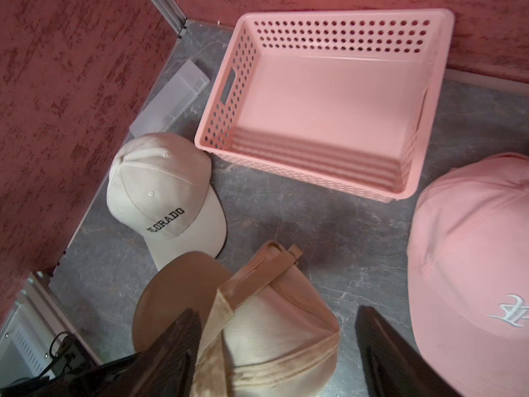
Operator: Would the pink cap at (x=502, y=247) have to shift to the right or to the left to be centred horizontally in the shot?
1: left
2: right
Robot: 1
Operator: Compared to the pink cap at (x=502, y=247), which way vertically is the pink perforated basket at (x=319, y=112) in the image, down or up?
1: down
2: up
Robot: 2
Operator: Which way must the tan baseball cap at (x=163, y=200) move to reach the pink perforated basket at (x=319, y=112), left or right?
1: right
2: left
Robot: 1
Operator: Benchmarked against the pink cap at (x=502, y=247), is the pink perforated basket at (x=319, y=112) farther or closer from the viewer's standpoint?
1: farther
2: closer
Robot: 1
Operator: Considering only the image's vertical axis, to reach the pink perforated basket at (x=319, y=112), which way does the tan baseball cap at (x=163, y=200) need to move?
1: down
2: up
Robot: 2
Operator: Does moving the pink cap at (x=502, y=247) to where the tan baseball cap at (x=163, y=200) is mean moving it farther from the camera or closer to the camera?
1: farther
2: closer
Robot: 1
